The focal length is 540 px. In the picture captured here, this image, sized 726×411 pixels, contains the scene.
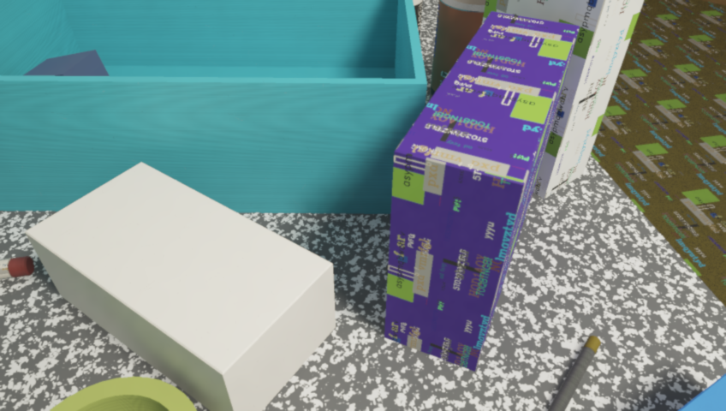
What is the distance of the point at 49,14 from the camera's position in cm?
56.0

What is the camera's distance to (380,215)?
443 mm

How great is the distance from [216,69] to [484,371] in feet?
1.522

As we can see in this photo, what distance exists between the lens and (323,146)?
0.400 metres

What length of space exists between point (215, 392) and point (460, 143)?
183 mm

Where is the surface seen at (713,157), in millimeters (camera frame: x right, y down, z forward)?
(1197, -162, 1829)

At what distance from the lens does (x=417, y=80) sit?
0.368m

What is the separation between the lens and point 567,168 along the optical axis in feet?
1.493

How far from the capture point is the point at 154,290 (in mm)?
301

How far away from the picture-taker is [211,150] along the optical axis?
0.403m

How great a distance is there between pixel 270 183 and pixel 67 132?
15.1 cm

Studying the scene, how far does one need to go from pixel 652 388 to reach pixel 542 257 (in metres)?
0.116

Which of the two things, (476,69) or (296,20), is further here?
(296,20)

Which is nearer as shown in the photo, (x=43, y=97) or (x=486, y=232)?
(x=486, y=232)

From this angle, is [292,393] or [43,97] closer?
[292,393]

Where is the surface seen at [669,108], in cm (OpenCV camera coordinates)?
(118.6, -37.6, 207.1)

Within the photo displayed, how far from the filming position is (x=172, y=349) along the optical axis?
0.948 feet
